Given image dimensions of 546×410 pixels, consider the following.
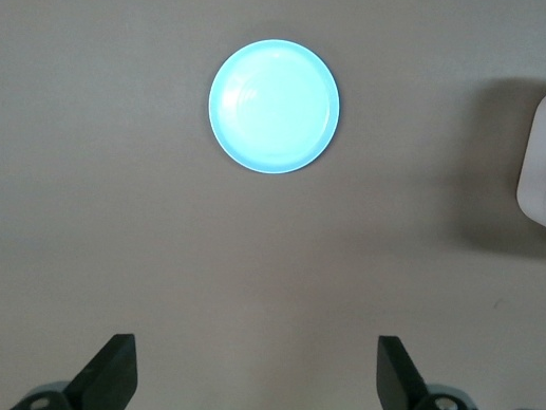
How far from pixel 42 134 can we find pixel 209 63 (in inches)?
11.06

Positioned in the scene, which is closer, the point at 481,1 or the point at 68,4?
the point at 481,1

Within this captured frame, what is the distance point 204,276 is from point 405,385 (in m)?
0.56

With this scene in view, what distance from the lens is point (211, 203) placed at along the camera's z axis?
0.63 meters

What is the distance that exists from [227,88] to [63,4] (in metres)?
0.27

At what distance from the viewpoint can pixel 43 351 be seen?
70.4 centimetres

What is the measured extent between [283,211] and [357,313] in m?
0.20

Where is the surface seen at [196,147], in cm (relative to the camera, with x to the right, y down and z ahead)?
(-11.4, -8.7, 61.8)

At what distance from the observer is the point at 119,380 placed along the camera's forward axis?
13.8 cm

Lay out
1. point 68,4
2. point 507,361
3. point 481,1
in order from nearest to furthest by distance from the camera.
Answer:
point 481,1, point 68,4, point 507,361

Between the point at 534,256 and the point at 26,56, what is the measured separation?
2.699 feet

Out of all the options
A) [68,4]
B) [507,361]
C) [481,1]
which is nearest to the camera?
[481,1]

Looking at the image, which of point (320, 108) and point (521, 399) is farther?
point (521, 399)

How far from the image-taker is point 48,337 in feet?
2.29

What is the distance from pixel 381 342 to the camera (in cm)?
14.8

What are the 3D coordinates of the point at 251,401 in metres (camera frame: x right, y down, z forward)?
(-0.036, 0.334, 0.696)

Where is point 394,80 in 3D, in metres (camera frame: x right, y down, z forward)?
(0.174, -0.178, 0.580)

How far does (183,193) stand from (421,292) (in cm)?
40.3

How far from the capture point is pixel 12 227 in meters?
0.66

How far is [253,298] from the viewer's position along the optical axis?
659mm

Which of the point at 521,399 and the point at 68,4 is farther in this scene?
the point at 521,399

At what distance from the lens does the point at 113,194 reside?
642 mm

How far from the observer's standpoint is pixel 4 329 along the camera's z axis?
701 millimetres
